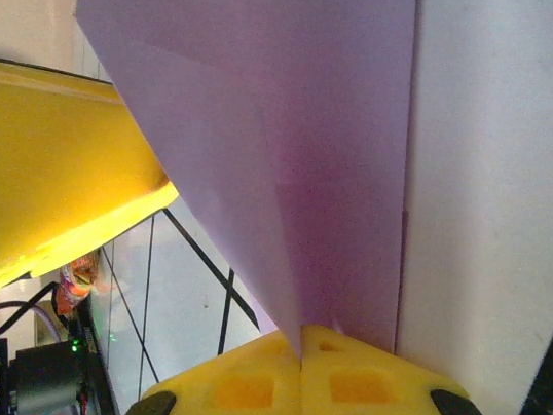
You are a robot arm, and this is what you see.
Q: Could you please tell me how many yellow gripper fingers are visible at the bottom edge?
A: Two
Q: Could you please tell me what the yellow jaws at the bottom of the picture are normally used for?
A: Gripping and holding objects
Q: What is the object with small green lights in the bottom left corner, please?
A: A black electronic device
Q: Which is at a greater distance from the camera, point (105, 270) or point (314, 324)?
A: Point (105, 270).
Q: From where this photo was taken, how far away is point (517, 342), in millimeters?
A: ~63 mm.
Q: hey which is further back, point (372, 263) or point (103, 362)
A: Point (103, 362).
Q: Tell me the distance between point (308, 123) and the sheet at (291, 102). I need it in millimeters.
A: ~6 mm.
